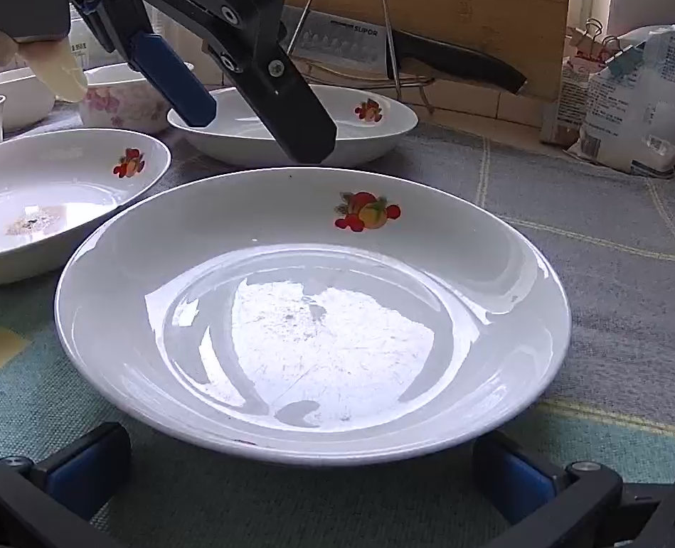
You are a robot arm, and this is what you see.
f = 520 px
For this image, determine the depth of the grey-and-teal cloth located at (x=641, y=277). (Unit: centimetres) 26.1 centimeters
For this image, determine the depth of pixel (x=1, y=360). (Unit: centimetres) 17.2 centimeters
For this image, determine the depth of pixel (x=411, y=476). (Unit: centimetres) 14.4 centimeters
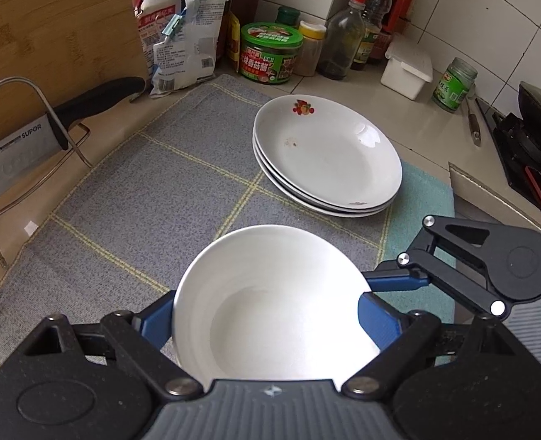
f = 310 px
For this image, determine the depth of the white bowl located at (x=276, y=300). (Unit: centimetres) 16.5 centimeters
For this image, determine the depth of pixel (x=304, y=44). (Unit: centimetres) 47.5 centimeters
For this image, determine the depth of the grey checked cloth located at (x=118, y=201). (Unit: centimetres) 28.7 centimeters
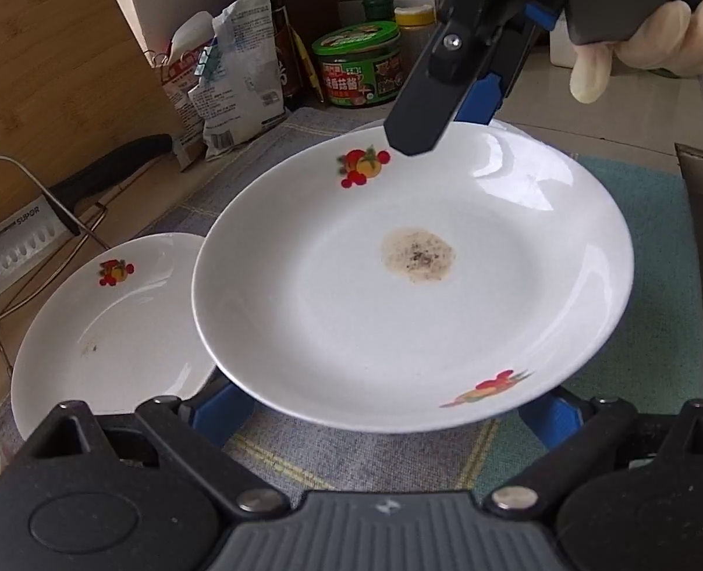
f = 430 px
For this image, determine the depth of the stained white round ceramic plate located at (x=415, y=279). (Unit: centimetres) 17.6 centimeters
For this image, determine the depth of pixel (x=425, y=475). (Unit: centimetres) 18.4 centimeters
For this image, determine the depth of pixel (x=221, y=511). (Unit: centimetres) 6.4 centimeters
